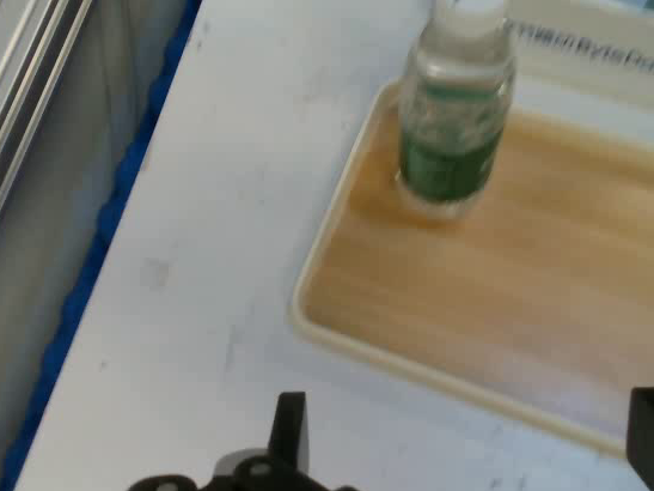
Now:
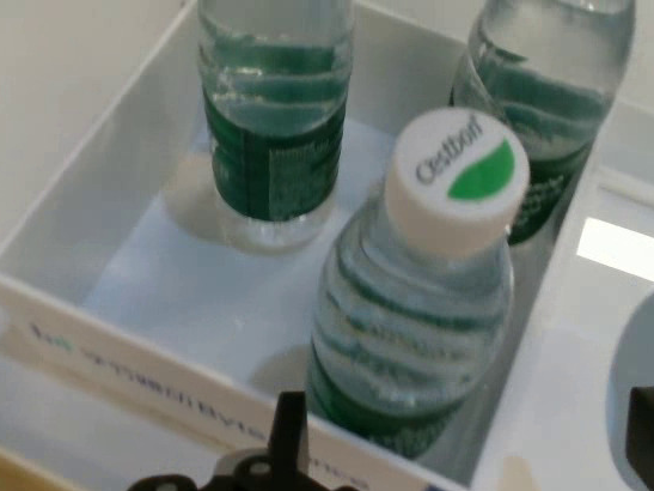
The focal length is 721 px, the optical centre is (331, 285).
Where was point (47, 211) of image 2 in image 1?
out of view
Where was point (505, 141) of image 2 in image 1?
out of view
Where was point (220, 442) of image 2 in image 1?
[567, 83]
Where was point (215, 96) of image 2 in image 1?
out of view
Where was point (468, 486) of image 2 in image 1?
out of view
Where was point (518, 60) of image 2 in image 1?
out of view
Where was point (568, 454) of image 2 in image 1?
out of view
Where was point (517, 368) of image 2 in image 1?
out of view
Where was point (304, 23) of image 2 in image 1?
out of view
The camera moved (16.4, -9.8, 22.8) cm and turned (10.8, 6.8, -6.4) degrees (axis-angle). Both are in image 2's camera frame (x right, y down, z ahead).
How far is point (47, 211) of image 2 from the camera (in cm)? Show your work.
Same point in image 1: out of view, so can't triangulate
Depth by eye ≈ 29.4 cm
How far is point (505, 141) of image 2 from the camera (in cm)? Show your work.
Same point in image 1: out of view, so can't triangulate
Depth by eye ≈ 17.3 cm
